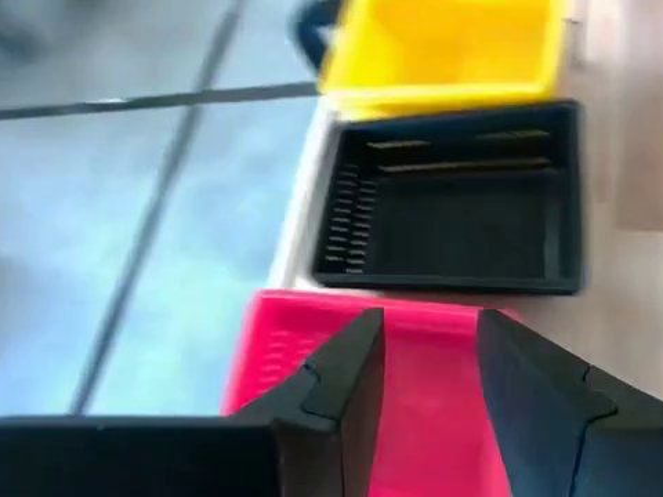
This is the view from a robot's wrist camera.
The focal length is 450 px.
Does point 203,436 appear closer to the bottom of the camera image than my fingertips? yes
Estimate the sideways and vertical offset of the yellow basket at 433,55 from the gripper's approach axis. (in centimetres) right: 1.8 cm / up: 8.4 cm
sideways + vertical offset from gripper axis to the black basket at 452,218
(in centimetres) right: 3.2 cm / down: 4.2 cm
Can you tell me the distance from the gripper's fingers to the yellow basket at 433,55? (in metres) approx. 0.336 m
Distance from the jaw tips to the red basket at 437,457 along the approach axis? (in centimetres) approx. 12.5 cm
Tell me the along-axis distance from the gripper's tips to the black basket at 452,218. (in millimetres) approx. 252 mm
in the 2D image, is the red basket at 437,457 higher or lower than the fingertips lower
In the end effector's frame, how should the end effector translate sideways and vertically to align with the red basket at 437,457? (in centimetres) right: 1.4 cm / down: 16.3 cm
